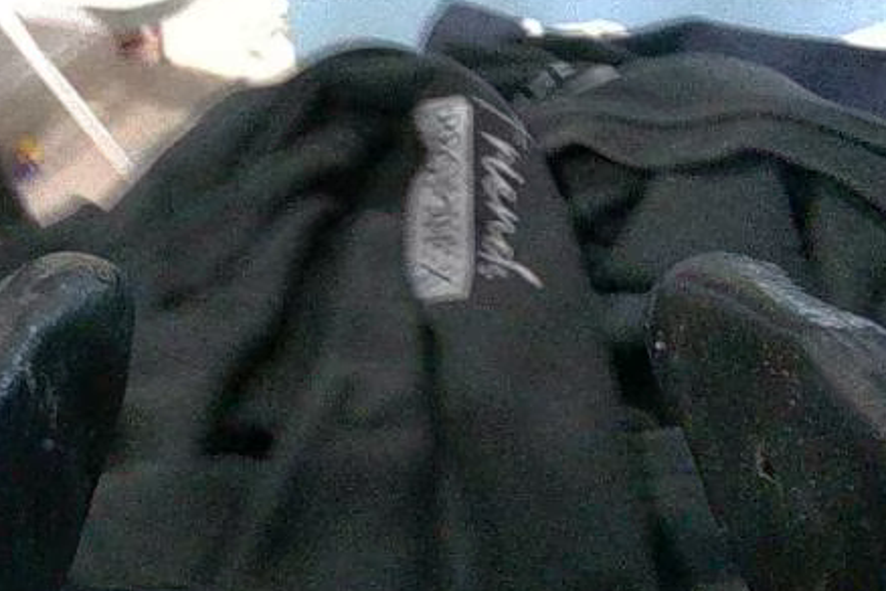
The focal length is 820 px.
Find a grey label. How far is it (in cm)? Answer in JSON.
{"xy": [468, 193], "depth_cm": 21.4}
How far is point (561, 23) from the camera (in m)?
0.33
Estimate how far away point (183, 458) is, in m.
0.19
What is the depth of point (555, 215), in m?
0.21
